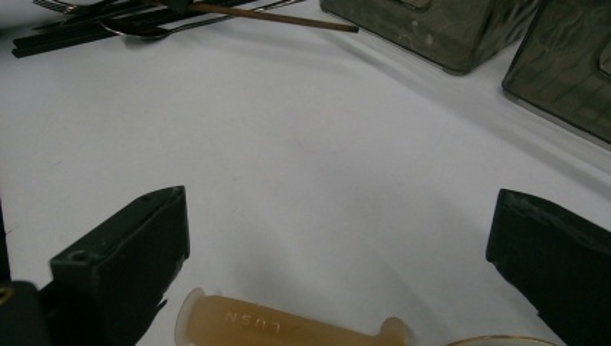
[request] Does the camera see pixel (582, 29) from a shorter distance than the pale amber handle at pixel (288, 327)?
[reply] No.
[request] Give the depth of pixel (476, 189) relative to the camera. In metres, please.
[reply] 0.146m.
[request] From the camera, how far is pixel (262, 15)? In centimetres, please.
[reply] 25.4cm.
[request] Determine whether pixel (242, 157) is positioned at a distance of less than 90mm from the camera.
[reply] No.
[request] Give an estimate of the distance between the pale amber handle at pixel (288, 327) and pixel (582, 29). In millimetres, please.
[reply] 182mm.
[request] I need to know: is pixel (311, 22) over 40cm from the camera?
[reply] No.
